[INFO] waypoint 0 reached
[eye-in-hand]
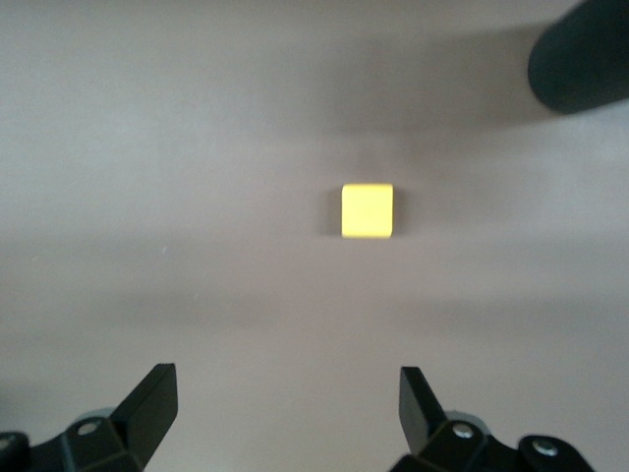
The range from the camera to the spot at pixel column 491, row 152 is 40.2 centimeters.
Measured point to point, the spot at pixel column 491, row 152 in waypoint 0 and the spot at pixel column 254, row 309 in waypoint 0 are 31.9 centimeters apart.
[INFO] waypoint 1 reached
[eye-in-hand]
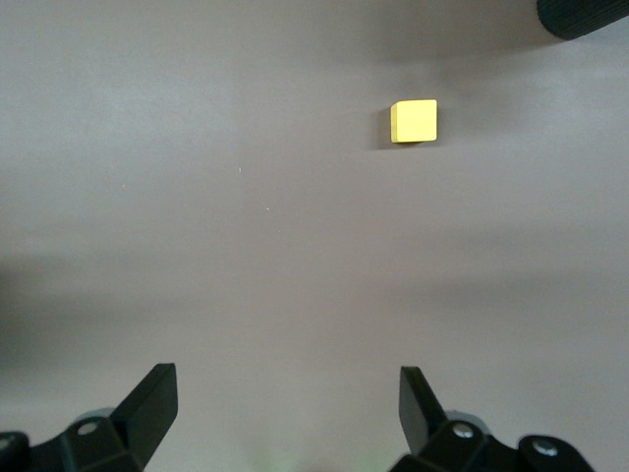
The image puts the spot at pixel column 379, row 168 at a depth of 53.4 centimeters.
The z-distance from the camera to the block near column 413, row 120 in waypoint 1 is 47.3 centimeters.
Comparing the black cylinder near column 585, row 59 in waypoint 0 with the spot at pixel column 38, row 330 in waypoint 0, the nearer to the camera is the black cylinder near column 585, row 59 in waypoint 0.
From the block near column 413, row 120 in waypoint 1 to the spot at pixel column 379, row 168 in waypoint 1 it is 8.4 centimeters.
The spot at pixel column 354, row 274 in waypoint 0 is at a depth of 43.6 centimeters.
